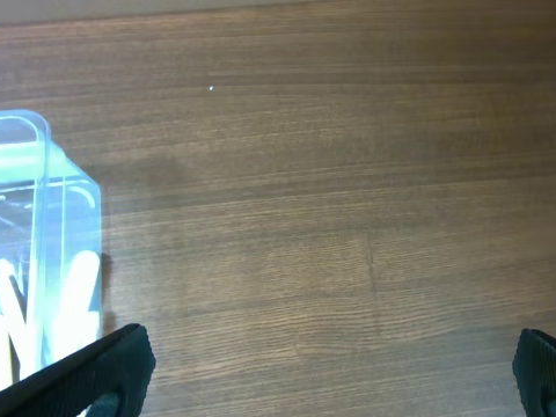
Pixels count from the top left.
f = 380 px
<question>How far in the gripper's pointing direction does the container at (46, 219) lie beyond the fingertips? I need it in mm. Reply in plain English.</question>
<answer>Along the tool axis, the container at (46, 219) sits beyond the tool tip by 148mm.</answer>
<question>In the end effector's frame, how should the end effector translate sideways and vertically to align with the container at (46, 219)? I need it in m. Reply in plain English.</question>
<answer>Aligning the claw with the container at (46, 219) in gripper coordinates takes 0.191m to the left and 0.039m down.</answer>
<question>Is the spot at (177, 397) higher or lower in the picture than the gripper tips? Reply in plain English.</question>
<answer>The spot at (177, 397) is lower in the picture.</answer>
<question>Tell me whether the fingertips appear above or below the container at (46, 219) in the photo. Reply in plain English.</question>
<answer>In the photo, the fingertips are below the container at (46, 219).</answer>
